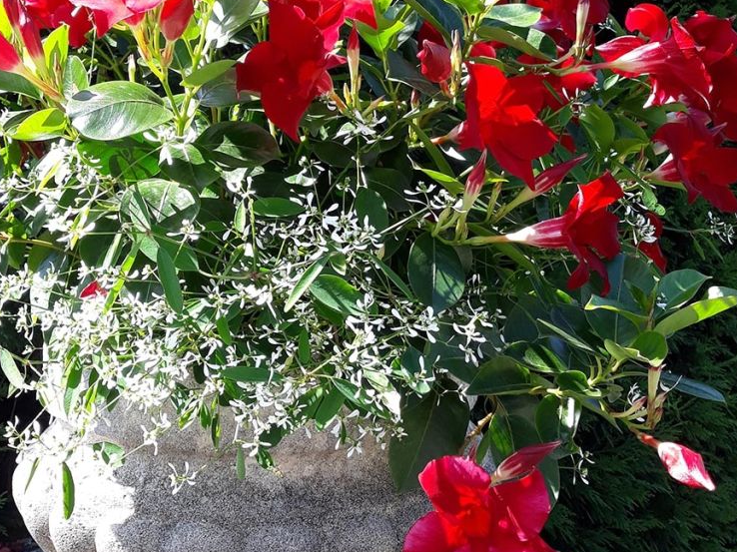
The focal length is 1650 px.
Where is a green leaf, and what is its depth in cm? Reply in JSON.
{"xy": [117, 110], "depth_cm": 83.8}
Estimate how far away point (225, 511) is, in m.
0.972
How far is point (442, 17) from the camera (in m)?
0.921
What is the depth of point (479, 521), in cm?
80.9
